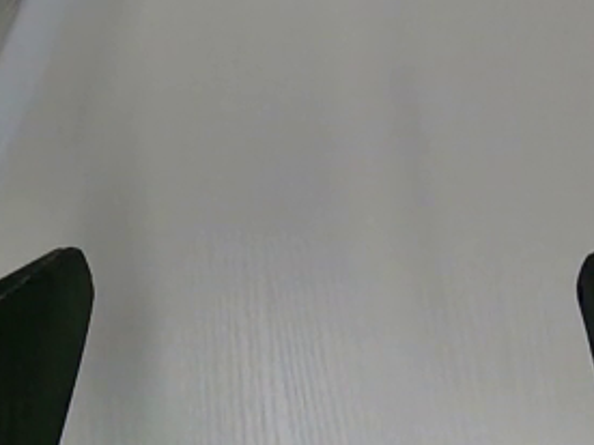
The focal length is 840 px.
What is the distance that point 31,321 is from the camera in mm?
125

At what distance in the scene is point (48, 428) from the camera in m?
0.133

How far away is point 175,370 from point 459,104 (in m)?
0.185

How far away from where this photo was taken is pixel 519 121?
0.419m

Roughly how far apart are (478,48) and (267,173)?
130mm

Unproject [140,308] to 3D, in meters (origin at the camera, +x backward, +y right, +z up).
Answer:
(-0.361, -0.065, -0.036)

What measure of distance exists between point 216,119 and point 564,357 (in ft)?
0.671

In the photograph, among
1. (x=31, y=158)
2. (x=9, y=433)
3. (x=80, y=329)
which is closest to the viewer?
(x=9, y=433)

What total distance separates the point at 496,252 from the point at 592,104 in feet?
0.330

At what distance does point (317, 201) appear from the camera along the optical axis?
386 millimetres

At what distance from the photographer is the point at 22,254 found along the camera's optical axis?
351 millimetres

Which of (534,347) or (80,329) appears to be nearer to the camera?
(80,329)

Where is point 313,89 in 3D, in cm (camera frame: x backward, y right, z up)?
(-39.2, 0.8, 6.3)

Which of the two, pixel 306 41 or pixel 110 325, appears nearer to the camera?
pixel 110 325

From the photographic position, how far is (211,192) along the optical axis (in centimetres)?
37.5

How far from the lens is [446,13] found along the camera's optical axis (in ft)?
1.364

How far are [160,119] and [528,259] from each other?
0.189m

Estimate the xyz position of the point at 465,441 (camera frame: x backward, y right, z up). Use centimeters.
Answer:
(-39.1, 7.8, -10.1)

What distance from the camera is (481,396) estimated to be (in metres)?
0.395

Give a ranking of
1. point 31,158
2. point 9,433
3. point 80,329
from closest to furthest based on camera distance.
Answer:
point 9,433 < point 80,329 < point 31,158

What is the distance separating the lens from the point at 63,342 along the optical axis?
13.9cm
